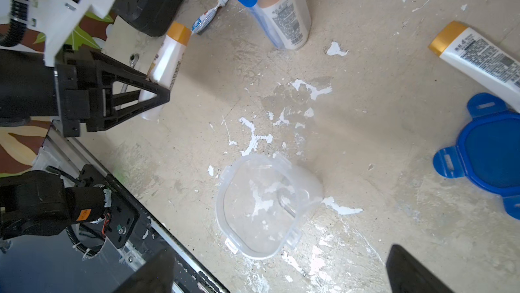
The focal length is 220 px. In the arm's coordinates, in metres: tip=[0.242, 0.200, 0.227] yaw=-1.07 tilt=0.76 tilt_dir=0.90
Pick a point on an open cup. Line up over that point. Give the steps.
Open cup: pixel (260, 210)
Spot straight below the gripper: (337, 211)
Error right in the image ~ -0.116 m
Error up in the image ~ -0.003 m
Image right, in the arm's axes = (cos(yaw), sin(yaw)) = (cos(-1.07), sin(-1.07)) = (0.480, -0.877)
Image up, in the arm's axes = (-sin(yaw), cos(yaw)) = (0.877, 0.480)
Move = error right * image right + error up * image up = -0.116 * (0.480, -0.877) + (-0.003) * (0.877, 0.480) = (-0.058, 0.100) m
Goal = tip + move = (0.242, 0.200) + (-0.058, 0.100) = (0.184, 0.300) m
Distance to move = sqrt((-0.058)**2 + 0.100**2) = 0.116 m
Lined up already (within 0.02 m)? 0.116 >= 0.02, so no
